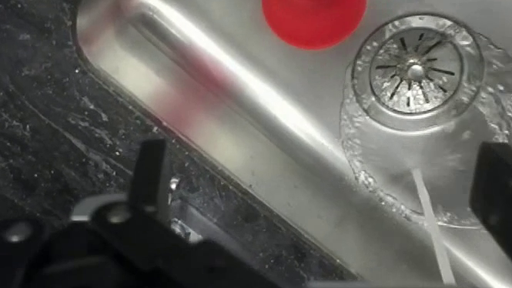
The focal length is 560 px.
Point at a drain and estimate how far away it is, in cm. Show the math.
Position in the image: (418, 68)
Edges: (353, 72), (483, 72)
Span in pixels = 483 - 353 = 130 px
Physical span ≈ 11.6 cm
Distance = focal length · physical span / span in pixels = 560 · 11.6 / 130 = 50.0 cm
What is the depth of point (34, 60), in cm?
40.5
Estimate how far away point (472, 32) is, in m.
0.501
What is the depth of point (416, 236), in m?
0.559
